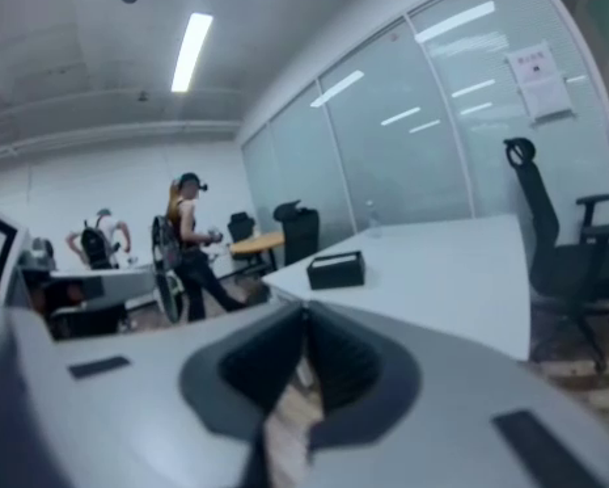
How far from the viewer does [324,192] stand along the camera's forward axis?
7.054ft

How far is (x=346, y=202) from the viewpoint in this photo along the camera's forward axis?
1965 mm

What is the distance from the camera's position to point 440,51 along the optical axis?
31.91 inches

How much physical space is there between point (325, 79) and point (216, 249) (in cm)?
310.0

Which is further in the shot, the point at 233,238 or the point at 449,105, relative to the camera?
the point at 233,238

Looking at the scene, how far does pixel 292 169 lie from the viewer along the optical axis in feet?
7.996

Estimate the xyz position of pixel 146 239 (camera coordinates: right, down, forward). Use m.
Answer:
(-2.579, 0.024, 2.738)

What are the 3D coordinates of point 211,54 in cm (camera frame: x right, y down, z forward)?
(-128.1, -245.4, 172.6)

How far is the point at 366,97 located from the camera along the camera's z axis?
1.390m

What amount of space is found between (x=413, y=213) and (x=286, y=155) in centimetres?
177.0

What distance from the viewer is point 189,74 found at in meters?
1.532

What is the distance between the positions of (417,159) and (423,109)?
1.273ft

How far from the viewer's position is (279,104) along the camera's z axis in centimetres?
222.4

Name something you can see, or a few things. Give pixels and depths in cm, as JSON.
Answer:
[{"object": "box", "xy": [335, 269], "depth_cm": 69.9}]

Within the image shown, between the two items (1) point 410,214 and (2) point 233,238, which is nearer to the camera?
(1) point 410,214

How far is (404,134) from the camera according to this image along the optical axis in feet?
4.251

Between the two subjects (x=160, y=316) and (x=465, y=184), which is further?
(x=160, y=316)

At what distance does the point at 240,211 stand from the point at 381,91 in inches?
119.35
